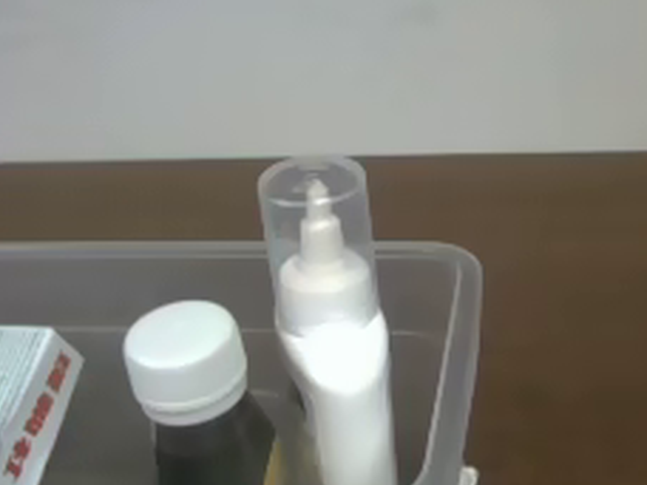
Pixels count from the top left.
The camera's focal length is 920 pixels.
Query: If the white spray bottle at pixel [316, 188] is struck on the side facing toward the white cap at pixel [183, 344], which way does it get knocked from the camera's view, right or left?
Result: right
Query: Should the operator aim the camera further right or left to frame the white cap at pixel [183, 344] in the middle?
Result: left
